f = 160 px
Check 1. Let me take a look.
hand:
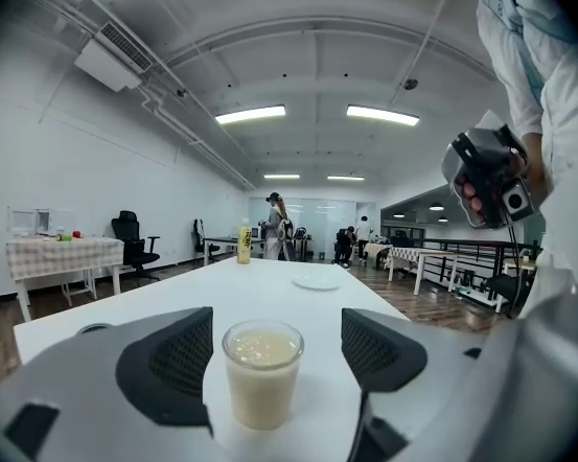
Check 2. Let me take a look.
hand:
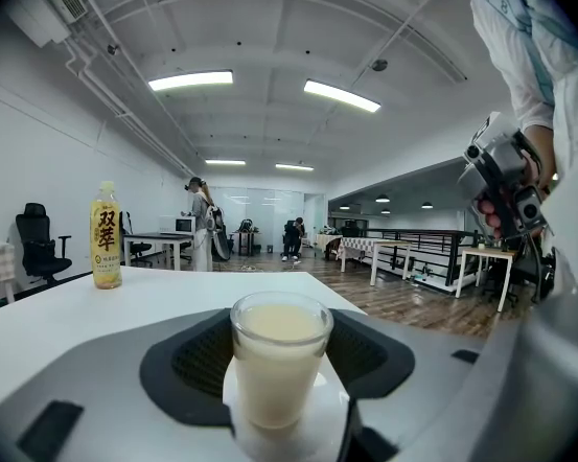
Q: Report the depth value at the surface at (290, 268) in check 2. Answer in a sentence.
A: The z-distance from the camera to the surface at (290, 268) in check 2 is 11.8 feet.
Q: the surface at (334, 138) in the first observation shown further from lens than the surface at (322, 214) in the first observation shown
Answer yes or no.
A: No.
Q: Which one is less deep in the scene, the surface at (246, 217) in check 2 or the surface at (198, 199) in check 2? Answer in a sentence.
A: In the comparison between the surface at (246, 217) in check 2 and the surface at (198, 199) in check 2, the closer to the camera is the surface at (198, 199) in check 2.
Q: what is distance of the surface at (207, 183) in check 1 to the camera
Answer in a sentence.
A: The z-distance from the camera to the surface at (207, 183) in check 1 is 13.0 feet.
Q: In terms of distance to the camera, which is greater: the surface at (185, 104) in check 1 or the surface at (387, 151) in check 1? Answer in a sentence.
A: Of the two, the surface at (185, 104) in check 1 and the surface at (387, 151) in check 1, the farther is the surface at (387, 151) in check 1.
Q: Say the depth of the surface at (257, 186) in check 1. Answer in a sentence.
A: The scene depth at the surface at (257, 186) in check 1 is 20.6 feet.
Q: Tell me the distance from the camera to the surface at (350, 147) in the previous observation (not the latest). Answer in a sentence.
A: The surface at (350, 147) in the previous observation (not the latest) is at a depth of 14.5 feet.
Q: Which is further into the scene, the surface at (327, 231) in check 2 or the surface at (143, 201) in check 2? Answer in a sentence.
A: Of the pair the surface at (327, 231) in check 2 and the surface at (143, 201) in check 2, the one farther out is the surface at (327, 231) in check 2.
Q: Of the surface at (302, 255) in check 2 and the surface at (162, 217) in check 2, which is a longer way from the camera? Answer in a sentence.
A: As for the surface at (302, 255) in check 2 and the surface at (162, 217) in check 2, the farther away is the surface at (302, 255) in check 2.
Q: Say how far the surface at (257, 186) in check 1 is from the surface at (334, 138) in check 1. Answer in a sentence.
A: A straight line from the surface at (257, 186) in check 1 to the surface at (334, 138) in check 1 would be 11.4 feet long.
